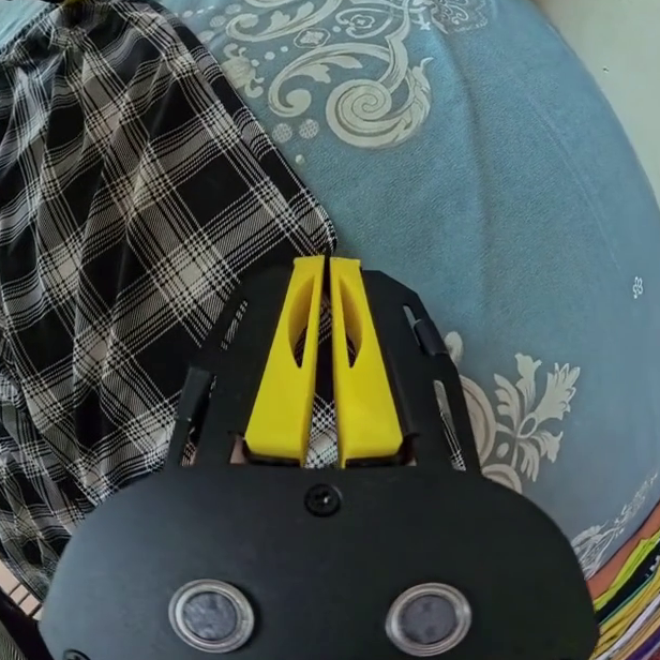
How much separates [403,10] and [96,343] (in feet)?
1.32

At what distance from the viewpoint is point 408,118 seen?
0.19m

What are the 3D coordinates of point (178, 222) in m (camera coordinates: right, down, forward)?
(-0.101, -0.068, 0.174)

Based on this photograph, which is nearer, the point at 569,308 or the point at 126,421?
the point at 126,421

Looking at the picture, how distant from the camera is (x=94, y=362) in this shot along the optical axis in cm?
16.9

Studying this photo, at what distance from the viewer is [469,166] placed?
0.664 ft

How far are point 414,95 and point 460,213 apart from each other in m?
0.11

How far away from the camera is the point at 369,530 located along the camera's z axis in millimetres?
47

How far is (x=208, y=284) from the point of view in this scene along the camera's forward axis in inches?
7.16

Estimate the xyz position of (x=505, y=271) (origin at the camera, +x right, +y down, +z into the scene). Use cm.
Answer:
(14.0, -4.1, 21.3)

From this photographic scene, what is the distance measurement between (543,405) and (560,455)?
0.242 feet

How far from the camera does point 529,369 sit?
22.4cm

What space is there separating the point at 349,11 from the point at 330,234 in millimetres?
232

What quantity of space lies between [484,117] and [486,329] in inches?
7.33

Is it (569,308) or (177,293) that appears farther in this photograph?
(569,308)

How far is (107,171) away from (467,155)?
0.28 metres

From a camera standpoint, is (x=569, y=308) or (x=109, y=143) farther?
(x=569, y=308)

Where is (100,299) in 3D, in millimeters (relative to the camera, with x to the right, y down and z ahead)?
(-154, -14, 167)

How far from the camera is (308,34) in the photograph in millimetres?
175

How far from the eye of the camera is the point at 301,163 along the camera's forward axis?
187 mm

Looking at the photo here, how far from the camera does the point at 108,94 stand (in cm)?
14.8
